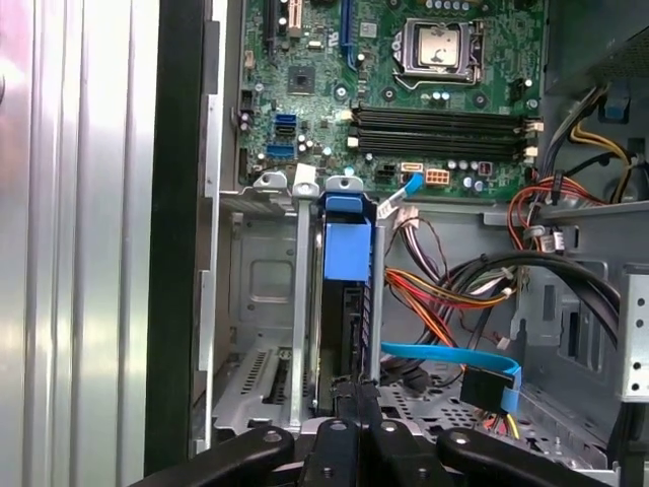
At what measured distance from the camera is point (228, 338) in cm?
32.5

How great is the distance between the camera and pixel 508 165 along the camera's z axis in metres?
0.330

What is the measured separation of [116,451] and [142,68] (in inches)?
13.06

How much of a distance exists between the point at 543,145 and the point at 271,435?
1.091 ft

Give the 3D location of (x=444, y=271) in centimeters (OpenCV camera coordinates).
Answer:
(10.2, 2.0, 34.1)

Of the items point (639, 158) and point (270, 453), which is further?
point (639, 158)

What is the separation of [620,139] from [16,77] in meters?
0.516

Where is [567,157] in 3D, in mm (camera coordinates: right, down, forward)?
(208, -78, 340)

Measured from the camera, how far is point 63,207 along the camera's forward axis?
0.339m

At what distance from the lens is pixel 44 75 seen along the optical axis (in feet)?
1.099

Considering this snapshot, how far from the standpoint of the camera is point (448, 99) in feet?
1.071

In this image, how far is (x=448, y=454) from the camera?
0.105 m

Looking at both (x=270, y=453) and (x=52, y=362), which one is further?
(x=52, y=362)

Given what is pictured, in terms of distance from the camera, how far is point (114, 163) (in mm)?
339

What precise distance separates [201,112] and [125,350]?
25.6 cm

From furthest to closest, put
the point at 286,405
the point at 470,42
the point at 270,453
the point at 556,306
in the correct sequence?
1. the point at 470,42
2. the point at 556,306
3. the point at 286,405
4. the point at 270,453

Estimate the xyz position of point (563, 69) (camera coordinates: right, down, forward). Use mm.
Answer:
(191, -142, 316)

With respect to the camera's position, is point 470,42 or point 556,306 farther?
point 470,42

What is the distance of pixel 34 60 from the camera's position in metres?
0.334

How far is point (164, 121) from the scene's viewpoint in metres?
0.168

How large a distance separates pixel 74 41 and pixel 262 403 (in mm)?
334

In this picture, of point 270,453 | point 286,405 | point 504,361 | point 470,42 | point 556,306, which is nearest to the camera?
point 270,453

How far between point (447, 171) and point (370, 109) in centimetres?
7.9
